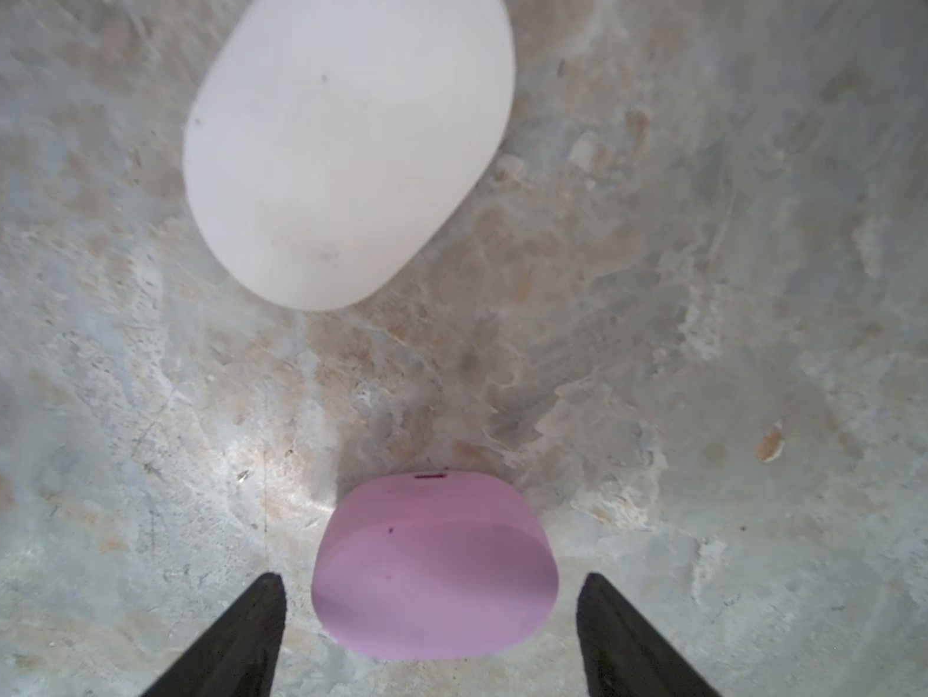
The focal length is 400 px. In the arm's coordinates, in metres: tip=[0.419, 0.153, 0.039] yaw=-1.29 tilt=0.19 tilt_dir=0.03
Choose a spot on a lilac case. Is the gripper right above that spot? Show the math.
Lilac case: pixel (428, 607)
Where the gripper would land: (427, 591)
Offset right in the image ≈ 0.000 m
Offset up in the image ≈ -0.001 m
Image right, in the arm's axes = (cos(yaw), sin(yaw)) = (cos(-1.29), sin(-1.29)) = (0.277, -0.961)
Image up, in the arm's axes = (-sin(yaw), cos(yaw)) = (0.961, 0.277)
Move = offset right · image right + offset up · image up = 0.000 · (0.277, -0.961) + (-0.001) · (0.961, 0.277) = (-0.001, 0.000) m
New position = tip + move = (0.419, 0.153) + (-0.001, 0.000) = (0.418, 0.153) m
Length of the move = √((-0.001)² + 0.000²) = 0.001 m
Lined up (within 0.02 m)? 0.001 < 0.02, so yes
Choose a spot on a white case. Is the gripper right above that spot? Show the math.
White case: pixel (348, 149)
Where the gripper would land: (427, 591)
Offset right in the image ≈ -0.014 m
Offset up in the image ≈ 0.088 m
Image right, in the arm's axes = (cos(yaw), sin(yaw)) = (cos(-1.29), sin(-1.29)) = (0.277, -0.961)
Image up, in the arm's axes = (-sin(yaw), cos(yaw)) = (0.961, 0.277)
Move = offset right · image right + offset up · image up = -0.014 · (0.277, -0.961) + 0.088 · (0.961, 0.277) = (0.081, 0.038) m
New position = tip + move = (0.419, 0.153) + (0.081, 0.038) = (0.500, 0.191) m
Length of the move = √(0.081² + 0.038²) = 0.089 m
Lined up (within 0.02 m)? 0.089 ≥ 0.02, so no
